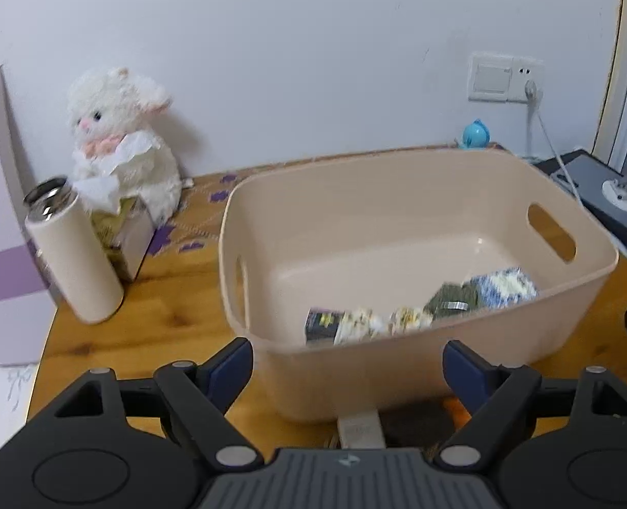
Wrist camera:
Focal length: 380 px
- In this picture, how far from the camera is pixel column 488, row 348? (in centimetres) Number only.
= 23.3
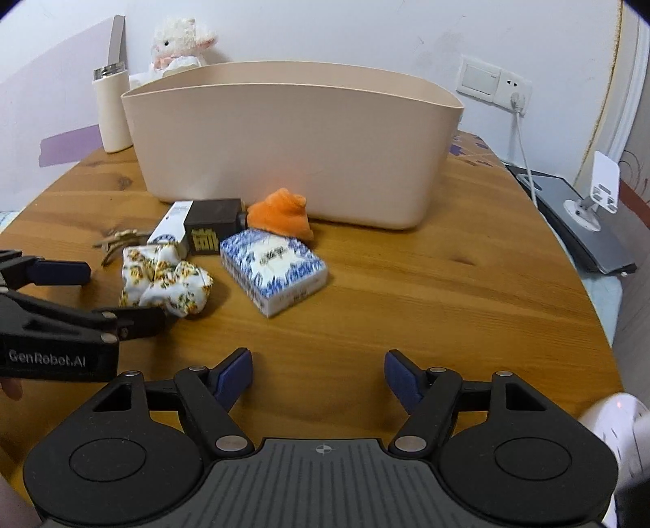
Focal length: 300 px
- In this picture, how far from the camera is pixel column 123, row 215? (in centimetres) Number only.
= 25.5
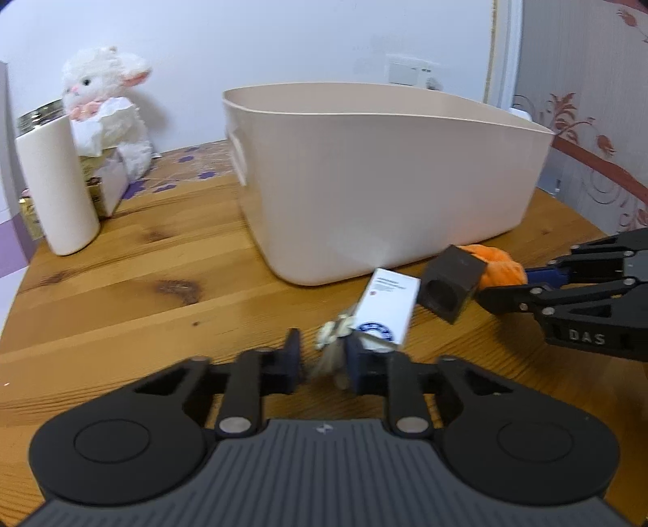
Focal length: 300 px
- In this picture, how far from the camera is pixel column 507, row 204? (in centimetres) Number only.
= 22.8
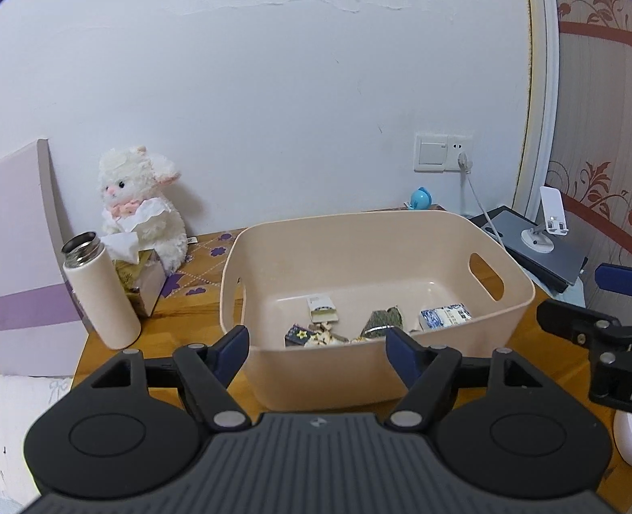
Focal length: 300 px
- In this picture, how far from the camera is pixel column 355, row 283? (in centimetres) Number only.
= 41.1
